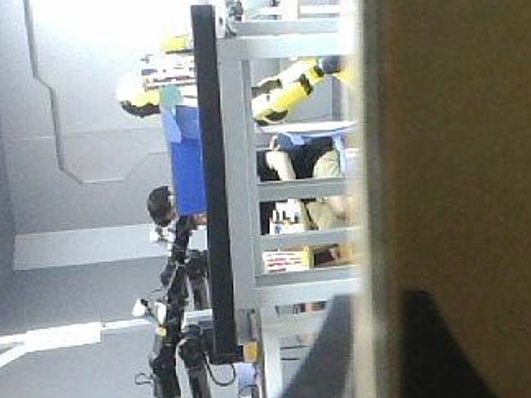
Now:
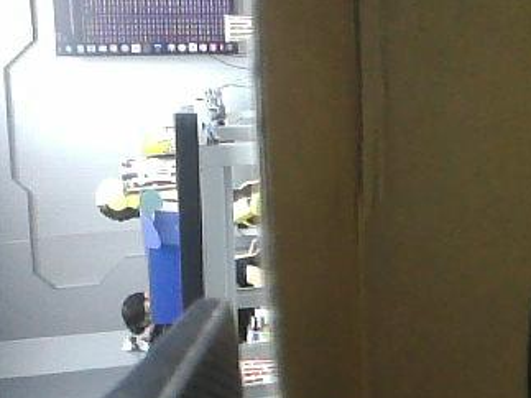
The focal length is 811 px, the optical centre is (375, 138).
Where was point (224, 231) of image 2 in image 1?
[244, 126]
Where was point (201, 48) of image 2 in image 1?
out of view
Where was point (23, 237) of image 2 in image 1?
[47, 134]
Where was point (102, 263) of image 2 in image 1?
[126, 160]
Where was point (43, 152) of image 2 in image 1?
[62, 49]
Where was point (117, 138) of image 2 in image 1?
[135, 36]
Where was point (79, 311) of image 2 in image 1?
[105, 205]
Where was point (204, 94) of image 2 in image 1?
out of view
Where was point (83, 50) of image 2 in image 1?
out of view
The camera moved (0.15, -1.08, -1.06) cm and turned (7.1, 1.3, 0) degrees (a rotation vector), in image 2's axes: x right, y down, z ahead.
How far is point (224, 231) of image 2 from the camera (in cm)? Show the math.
Same point in image 1: (244, 126)
Lens distortion: small
Corrected for the turn = (244, 126) rotated by (-7.1, -1.3, 0) degrees = (224, 227)
Parallax in y = 227 - 231 = -4 px, too small to triangulate
Estimated depth: about 158.9 cm
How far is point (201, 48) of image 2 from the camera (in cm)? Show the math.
Same point in image 1: out of view, so can't triangulate
Estimated depth: about 390.3 cm
